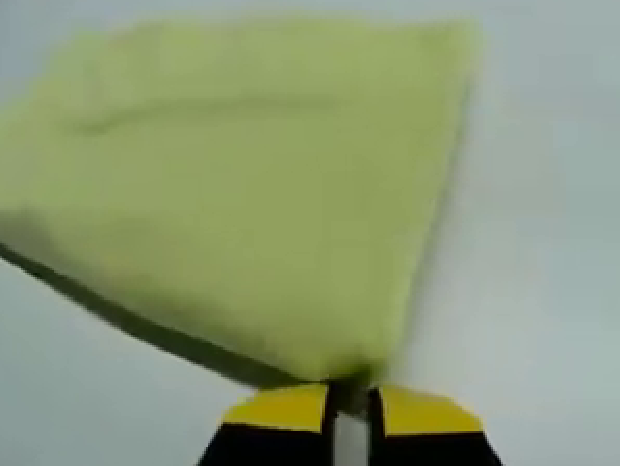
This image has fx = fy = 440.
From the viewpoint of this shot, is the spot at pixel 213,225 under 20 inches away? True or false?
True
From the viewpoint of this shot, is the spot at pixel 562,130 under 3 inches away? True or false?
False
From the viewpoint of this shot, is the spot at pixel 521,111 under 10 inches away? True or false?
True
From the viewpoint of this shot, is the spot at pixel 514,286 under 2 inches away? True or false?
False
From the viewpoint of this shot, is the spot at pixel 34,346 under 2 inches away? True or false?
False
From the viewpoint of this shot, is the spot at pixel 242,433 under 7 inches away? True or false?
True
